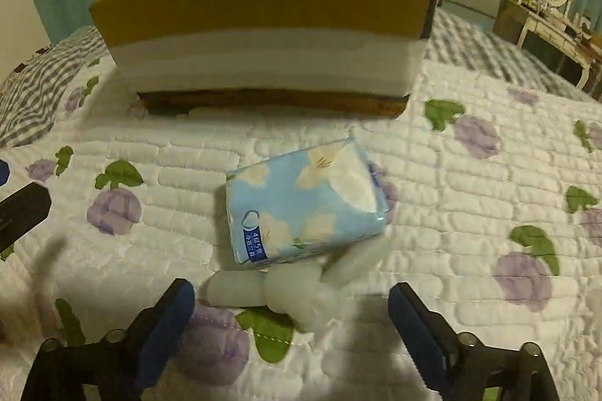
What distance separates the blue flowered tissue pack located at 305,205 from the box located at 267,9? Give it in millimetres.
97 mm

